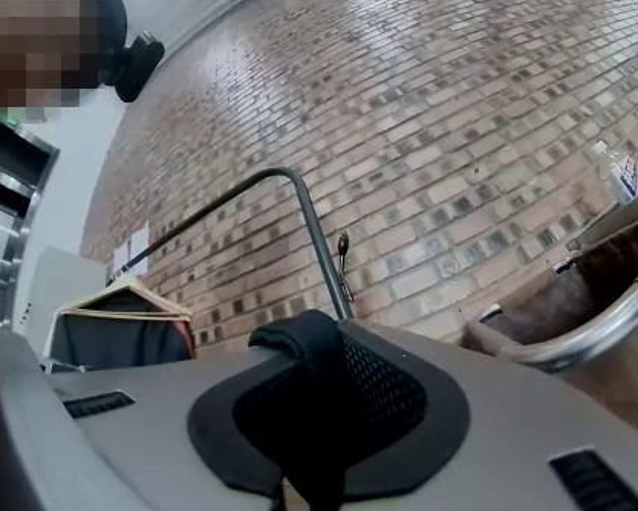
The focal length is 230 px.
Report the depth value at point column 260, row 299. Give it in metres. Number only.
0.744

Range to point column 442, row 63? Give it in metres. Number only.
0.636

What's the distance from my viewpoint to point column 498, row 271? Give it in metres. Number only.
0.483

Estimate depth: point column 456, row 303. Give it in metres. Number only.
0.514

